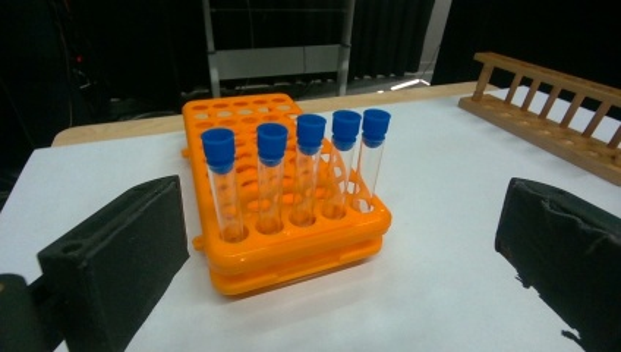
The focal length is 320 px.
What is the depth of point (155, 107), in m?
1.736
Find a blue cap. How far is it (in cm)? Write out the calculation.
Location: (218, 137)
Edges: (217, 128), (217, 172)
Size in pixels = 172 − 128 = 44 px
Real size ≈ 2.2 cm
Distance from the camera = focal length × real size / size in pixels = 320 × 2.2 / 44 = 16.0 cm
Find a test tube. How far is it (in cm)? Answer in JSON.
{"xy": [311, 122], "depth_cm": 17.4}
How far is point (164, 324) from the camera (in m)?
0.197
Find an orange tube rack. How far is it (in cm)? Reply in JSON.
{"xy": [257, 263], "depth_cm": 19.0}
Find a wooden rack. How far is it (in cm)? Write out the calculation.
Location: (593, 154)
Edges: (539, 146), (563, 74)
Size in pixels = √((563 − 539)² + (146 − 74)²) = 76 px
Real size ≈ 9.1 cm
Distance from the camera = focal length × real size / size in pixels = 320 × 9.1 / 76 = 38.3 cm
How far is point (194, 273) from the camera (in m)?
0.230
